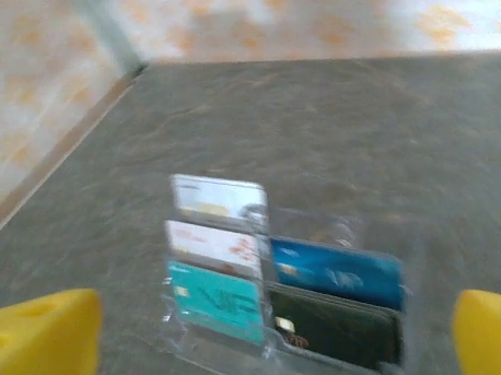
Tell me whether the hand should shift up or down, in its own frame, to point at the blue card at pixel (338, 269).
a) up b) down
b
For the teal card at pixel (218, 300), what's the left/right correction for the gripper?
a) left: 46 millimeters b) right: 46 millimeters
a
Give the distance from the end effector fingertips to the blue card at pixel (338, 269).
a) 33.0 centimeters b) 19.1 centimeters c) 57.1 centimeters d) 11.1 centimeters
b
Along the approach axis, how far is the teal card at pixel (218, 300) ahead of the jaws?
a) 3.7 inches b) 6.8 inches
b
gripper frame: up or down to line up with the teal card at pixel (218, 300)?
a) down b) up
a
